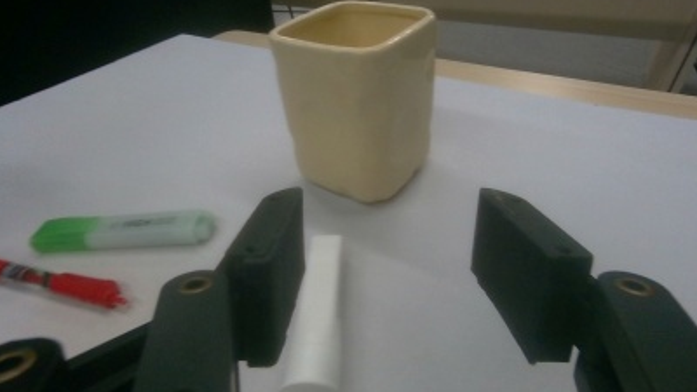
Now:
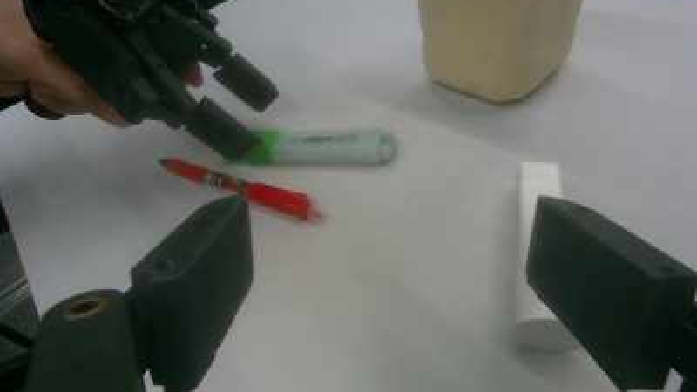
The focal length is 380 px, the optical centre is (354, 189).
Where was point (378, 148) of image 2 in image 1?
[195, 229]
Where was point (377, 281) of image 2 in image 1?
hidden
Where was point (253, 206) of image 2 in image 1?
[56, 299]
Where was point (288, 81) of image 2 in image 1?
[123, 162]
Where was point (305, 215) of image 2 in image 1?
[111, 303]
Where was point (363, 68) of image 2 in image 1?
[200, 149]
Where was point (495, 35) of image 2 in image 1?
[293, 126]
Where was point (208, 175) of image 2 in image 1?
[7, 268]
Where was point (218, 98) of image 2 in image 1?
[42, 181]
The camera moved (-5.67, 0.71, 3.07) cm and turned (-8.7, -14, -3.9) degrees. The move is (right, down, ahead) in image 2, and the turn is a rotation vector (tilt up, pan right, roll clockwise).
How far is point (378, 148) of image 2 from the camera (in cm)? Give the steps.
In image 1: (195, 229)
Lens distortion: small
Corrected for the turn = (195, 229) rotated by (8.7, 14, 3.9) degrees = (296, 163)
Shift in x = 296 - 378 = -82 px
Pixels from centre = 296 - 354 = -58 px
Depth = (focal length * move right - pixels from centre * move ahead) / shift = (380 * (-5.67) - (-58) * 3.07) / (-82) = (-2154.6 - (-178.06)) / (-82) = -1976.54 / (-82) = 24.1 cm
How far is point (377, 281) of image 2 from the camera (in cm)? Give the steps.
In image 1: hidden, so can't triangulate
Depth ~ 18.6 cm
